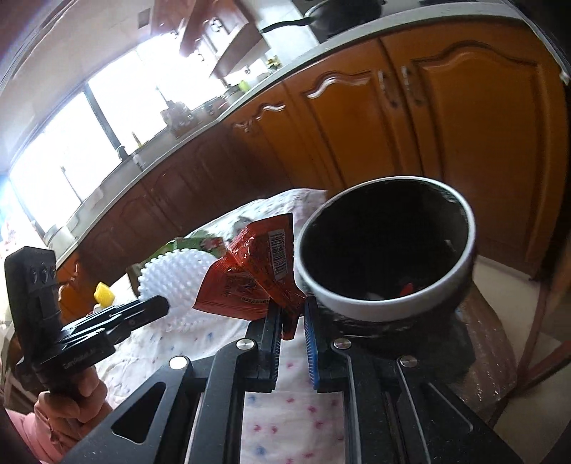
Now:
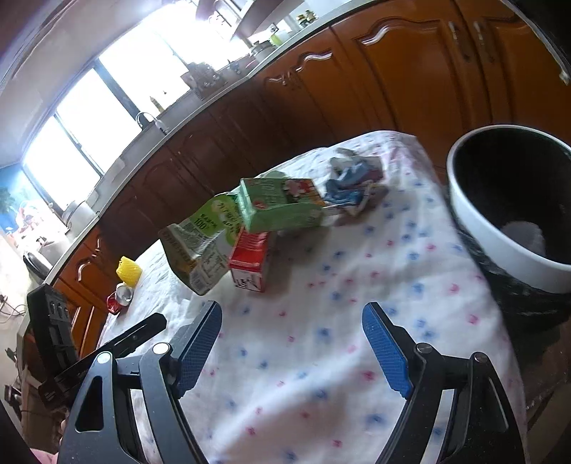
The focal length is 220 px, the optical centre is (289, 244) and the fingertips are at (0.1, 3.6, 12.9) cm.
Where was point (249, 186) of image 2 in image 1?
[179, 242]
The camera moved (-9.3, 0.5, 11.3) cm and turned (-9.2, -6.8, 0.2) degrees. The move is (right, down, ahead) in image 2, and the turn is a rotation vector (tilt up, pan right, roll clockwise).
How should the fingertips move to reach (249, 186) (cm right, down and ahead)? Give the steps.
In image 1: (179, 242)
Lens distortion: too large to triangulate
Depth by eye: about 19.8 cm
Right of the camera: about -3.8 cm
Down from the camera: about -5.4 cm
Offset = (right, down, depth) - fingertips = (-3.8, -5.4, 19.8) - (0.1, 3.6, 12.9) = (-3.9, -9.0, 6.9) cm
Between the fingers? no
